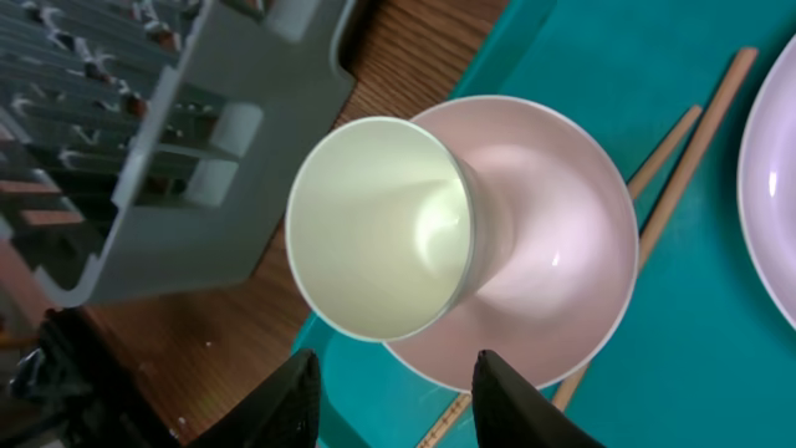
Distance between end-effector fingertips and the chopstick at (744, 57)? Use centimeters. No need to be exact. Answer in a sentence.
The distance separating the chopstick at (744, 57) from the fingertips is 19 centimeters.
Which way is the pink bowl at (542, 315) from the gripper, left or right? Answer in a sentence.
From the hand's current position, the pink bowl at (542, 315) is to the right.
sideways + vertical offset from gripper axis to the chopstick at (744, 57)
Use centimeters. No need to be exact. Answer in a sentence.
Move the gripper 14 centimeters to the right and 6 centimeters up.
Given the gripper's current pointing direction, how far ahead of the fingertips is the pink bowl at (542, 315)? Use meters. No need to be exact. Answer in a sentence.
The axial distance from the jaws to the pink bowl at (542, 315) is 0.07 meters.
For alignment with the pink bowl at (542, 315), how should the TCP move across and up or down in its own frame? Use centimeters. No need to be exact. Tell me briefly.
It's 7 centimeters to the right and 4 centimeters down.
